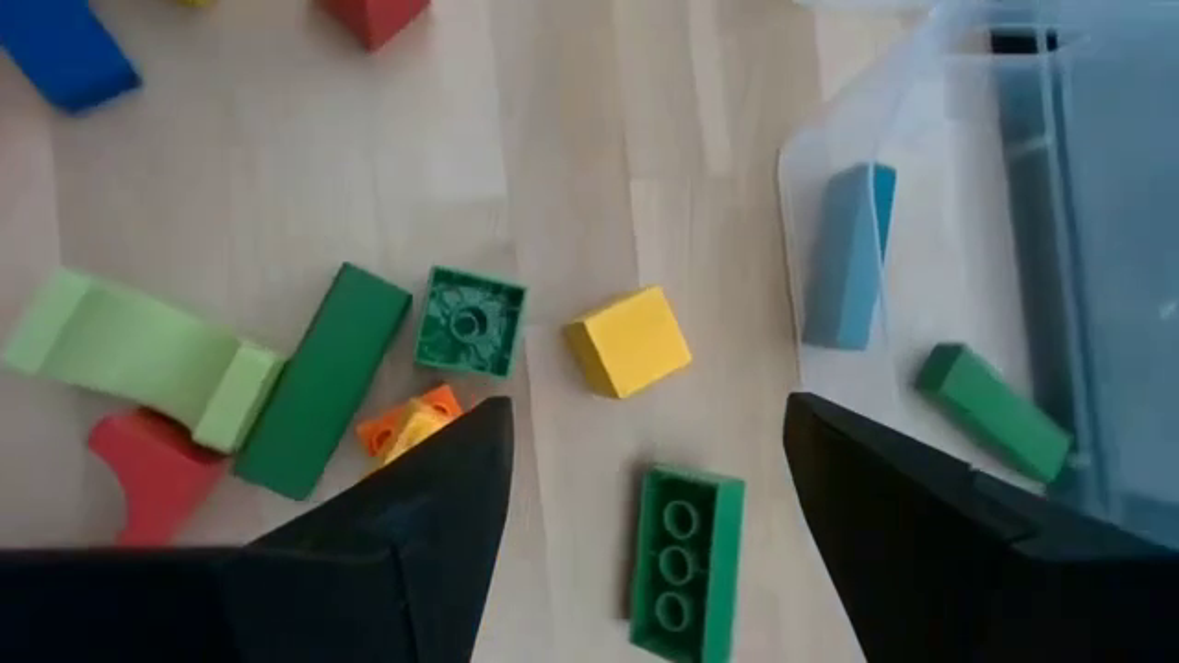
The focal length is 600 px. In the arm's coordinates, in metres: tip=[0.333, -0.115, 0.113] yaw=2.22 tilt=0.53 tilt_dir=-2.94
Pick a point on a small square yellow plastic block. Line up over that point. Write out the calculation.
Small square yellow plastic block: at (629, 343)
Where the gripper would land: (542, 418)
Offset right in the picture ~ 0.024 m
Offset up in the picture ~ 0.025 m
Picture right, in the arm's axes = (cos(yaw), sin(yaw)) = (cos(2.22), sin(2.22)) = (-0.605, 0.797)
Picture up, in the arm's axes = (-sin(yaw), cos(yaw)) = (-0.797, -0.605)
Move = offset right * picture right + offset up * picture up = 0.024 * (-0.605, 0.797) + 0.025 * (-0.797, -0.605) = (-0.034, 0.004) m
Goal = tip + move = (0.333, -0.115) + (-0.034, 0.004) = (0.299, -0.111) m
Distance to move = sqrt((-0.034)**2 + 0.004**2) = 0.034 m
Lined up before the move (within 0.02 m)? 0.034 >= 0.02, so no
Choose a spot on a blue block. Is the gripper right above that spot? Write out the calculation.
Blue block: at (844, 275)
Where the gripper would land: (542, 418)
Offset right in the picture ~ 0.112 m
Offset up in the picture ~ 0.055 m
Picture right, in the arm's axes = (cos(yaw), sin(yaw)) = (cos(2.22), sin(2.22)) = (-0.605, 0.797)
Picture up, in the arm's axes = (-sin(yaw), cos(yaw)) = (-0.797, -0.605)
Move = offset right * picture right + offset up * picture up = 0.112 * (-0.605, 0.797) + 0.055 * (-0.797, -0.605) = (-0.112, 0.056) m
Goal = tip + move = (0.333, -0.115) + (-0.112, 0.056) = (0.221, -0.059) m
Distance to move = sqrt((-0.112)**2 + 0.056**2) = 0.125 m
Lined up (within 0.02 m)? 0.125 >= 0.02, so no
